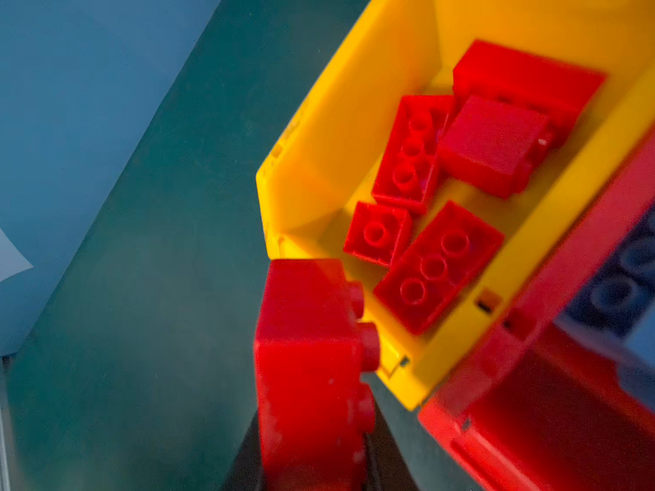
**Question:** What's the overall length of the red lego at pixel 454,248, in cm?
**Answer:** 6.0

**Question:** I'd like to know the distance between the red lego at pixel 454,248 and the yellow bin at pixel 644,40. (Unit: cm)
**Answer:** 10.8

